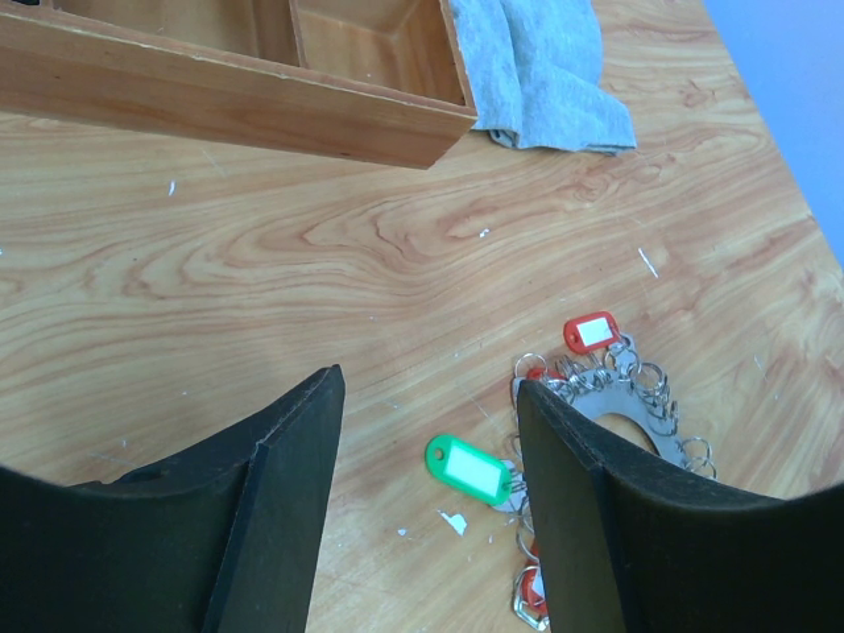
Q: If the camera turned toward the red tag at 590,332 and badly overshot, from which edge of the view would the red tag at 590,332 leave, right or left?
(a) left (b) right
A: a
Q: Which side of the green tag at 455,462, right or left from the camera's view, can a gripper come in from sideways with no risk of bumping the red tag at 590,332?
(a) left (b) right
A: a
